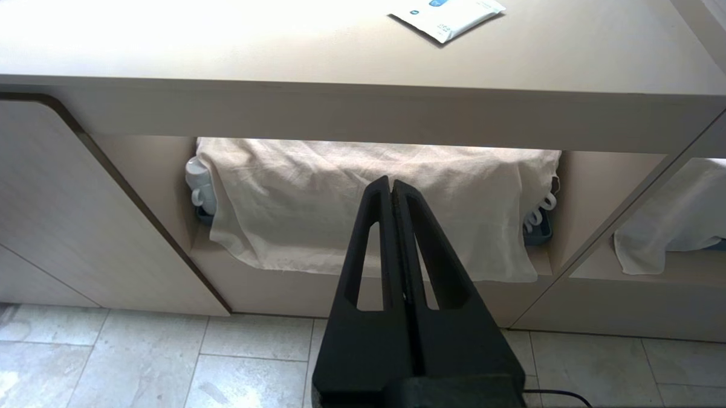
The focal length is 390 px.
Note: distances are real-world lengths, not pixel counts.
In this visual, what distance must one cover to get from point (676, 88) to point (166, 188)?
80.5 centimetres

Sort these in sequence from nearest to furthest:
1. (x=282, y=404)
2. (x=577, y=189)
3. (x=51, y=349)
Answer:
(x=577, y=189)
(x=282, y=404)
(x=51, y=349)

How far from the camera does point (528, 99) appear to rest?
0.452m

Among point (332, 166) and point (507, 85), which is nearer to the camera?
point (507, 85)

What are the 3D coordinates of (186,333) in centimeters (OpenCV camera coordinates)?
(-54.0, 39.5, 117.4)

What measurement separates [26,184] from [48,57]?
11.10 inches

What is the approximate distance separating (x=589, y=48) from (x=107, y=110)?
2.029ft

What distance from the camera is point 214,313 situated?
1.136 metres

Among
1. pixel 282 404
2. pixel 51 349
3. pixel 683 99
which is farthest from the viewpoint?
pixel 51 349

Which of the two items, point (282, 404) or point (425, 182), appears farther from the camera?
point (282, 404)

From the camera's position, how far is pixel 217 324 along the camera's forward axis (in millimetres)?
1189

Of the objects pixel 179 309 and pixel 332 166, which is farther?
pixel 179 309

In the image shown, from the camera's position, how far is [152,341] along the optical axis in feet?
3.812

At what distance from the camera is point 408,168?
786 millimetres

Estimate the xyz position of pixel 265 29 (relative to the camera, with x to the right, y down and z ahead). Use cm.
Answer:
(-12.8, -22.8, 51.1)

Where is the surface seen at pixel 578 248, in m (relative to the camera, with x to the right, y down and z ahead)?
(0.416, 0.087, 0.759)

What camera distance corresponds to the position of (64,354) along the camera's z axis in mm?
1149

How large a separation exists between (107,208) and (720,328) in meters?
1.483

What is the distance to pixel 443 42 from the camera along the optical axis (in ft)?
1.586

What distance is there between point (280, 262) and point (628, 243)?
76.9 cm

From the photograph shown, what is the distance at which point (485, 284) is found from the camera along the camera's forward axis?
90.8 centimetres

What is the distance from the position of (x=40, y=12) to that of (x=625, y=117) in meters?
0.785

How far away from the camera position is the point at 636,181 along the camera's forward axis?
1.936 feet
